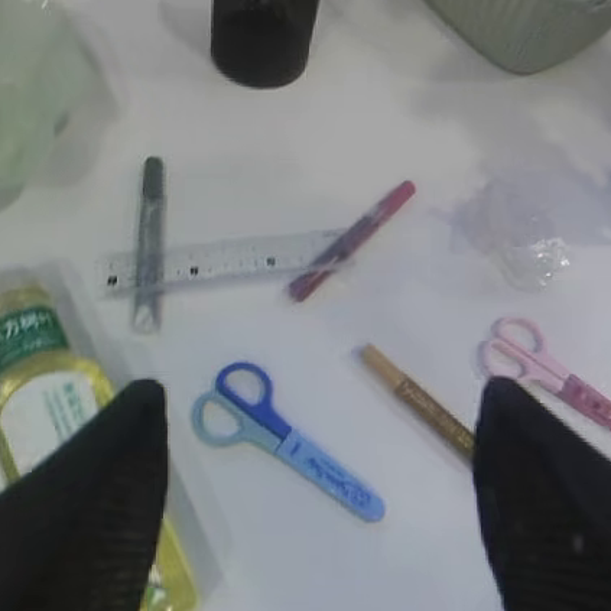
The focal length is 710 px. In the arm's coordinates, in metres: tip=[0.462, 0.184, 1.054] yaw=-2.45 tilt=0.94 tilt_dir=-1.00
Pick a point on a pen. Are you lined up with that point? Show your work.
Pen: at (358, 234)
Spot straight below the gripper: (222, 604)
Error right in the image ~ 0.076 m
Error up in the image ~ 0.227 m
Image right, in the arm's axes = (cos(yaw), sin(yaw)) = (cos(-2.45), sin(-2.45)) = (-0.770, -0.638)
Image up, in the arm's axes = (-sin(yaw), cos(yaw)) = (0.638, -0.770)
Move = error right * image right + error up * image up = 0.076 * (-0.770, -0.638) + 0.227 * (0.638, -0.770) = (0.086, -0.223) m
Goal = tip + move = (0.462, 0.184) + (0.086, -0.223) = (0.548, -0.039) m
Length of the move = sqrt(0.086**2 + (-0.223)**2) = 0.239 m
Lined up (within 0.02 m)? 0.239 >= 0.02, so no
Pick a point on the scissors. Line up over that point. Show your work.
Scissors: at (262, 426)
Spot straight below the gripper: (222, 604)
Error right in the image ~ 0.016 m
Error up in the image ~ 0.091 m
Image right, in the arm's axes = (cos(yaw), sin(yaw)) = (cos(-2.45), sin(-2.45)) = (-0.770, -0.638)
Image up, in the arm's axes = (-sin(yaw), cos(yaw)) = (0.638, -0.770)
Move = error right * image right + error up * image up = 0.016 * (-0.770, -0.638) + 0.091 * (0.638, -0.770) = (0.046, -0.080) m
Goal = tip + move = (0.462, 0.184) + (0.046, -0.080) = (0.508, 0.104) m
Length of the move = sqrt(0.046**2 + (-0.080)**2) = 0.092 m
Lined up before moving (within 0.02 m)? 0.092 >= 0.02, so no
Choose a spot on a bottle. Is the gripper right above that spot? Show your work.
Bottle: at (54, 390)
Spot straight below the gripper: (222, 604)
Error right in the image ~ -0.093 m
Error up in the image ~ 0.086 m
Image right, in the arm's axes = (cos(yaw), sin(yaw)) = (cos(-2.45), sin(-2.45)) = (-0.770, -0.638)
Image up, in the arm's axes = (-sin(yaw), cos(yaw)) = (0.638, -0.770)
Move = error right * image right + error up * image up = -0.093 * (-0.770, -0.638) + 0.086 * (0.638, -0.770) = (0.126, -0.007) m
Goal = tip + move = (0.462, 0.184) + (0.126, -0.007) = (0.588, 0.177) m
Length of the move = sqrt(0.126**2 + (-0.007)**2) = 0.126 m
Lined up (within 0.02 m)? 0.126 >= 0.02, so no
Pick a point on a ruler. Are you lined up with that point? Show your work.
Ruler: at (246, 257)
Spot straight below the gripper: (222, 604)
Error right in the image ~ 0.000 m
Error up in the image ~ 0.205 m
Image right, in the arm's axes = (cos(yaw), sin(yaw)) = (cos(-2.45), sin(-2.45)) = (-0.770, -0.638)
Image up, in the arm's axes = (-sin(yaw), cos(yaw)) = (0.638, -0.770)
Move = error right * image right + error up * image up = 0.000 * (-0.770, -0.638) + 0.205 * (0.638, -0.770) = (0.131, -0.158) m
Goal = tip + move = (0.462, 0.184) + (0.131, -0.158) = (0.593, 0.026) m
Length of the move = sqrt(0.131**2 + (-0.158)**2) = 0.205 m
Lined up (within 0.02 m)? 0.205 >= 0.02, so no
